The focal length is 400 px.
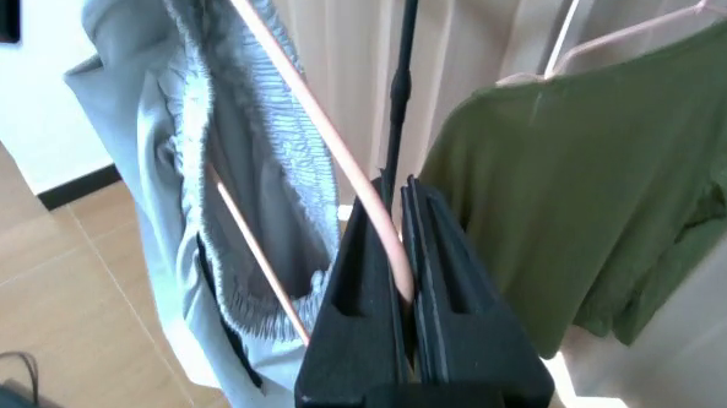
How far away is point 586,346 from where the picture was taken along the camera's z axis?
3.064 feet

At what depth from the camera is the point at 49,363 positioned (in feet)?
3.69

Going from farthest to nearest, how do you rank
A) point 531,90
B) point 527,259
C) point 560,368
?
point 560,368 > point 527,259 > point 531,90

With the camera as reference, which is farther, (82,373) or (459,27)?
(82,373)

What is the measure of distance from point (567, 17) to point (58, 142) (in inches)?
68.75

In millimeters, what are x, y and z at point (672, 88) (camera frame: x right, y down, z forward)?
(304, -113, 386)

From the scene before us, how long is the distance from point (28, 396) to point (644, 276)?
1.44 m

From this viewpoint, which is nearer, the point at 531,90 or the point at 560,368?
the point at 531,90

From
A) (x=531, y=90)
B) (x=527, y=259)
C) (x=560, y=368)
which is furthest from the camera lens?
(x=560, y=368)

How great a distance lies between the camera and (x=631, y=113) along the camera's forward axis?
40.4 cm

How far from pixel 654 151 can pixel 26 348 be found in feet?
5.11

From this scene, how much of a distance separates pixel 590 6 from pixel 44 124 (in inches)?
68.59

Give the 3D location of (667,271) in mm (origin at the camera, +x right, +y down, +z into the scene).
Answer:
(413, 92, 531)

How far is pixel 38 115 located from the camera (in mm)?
1438

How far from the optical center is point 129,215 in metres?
1.48

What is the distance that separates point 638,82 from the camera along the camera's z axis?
0.39m

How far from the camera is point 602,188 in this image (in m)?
0.46

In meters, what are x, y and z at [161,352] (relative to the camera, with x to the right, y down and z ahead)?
(-0.585, 0.430, 1.151)

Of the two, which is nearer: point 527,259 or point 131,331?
point 527,259

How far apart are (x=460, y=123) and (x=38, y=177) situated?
68.49 inches

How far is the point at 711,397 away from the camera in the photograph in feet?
2.58

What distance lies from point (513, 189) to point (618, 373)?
736 mm

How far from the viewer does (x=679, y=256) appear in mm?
512
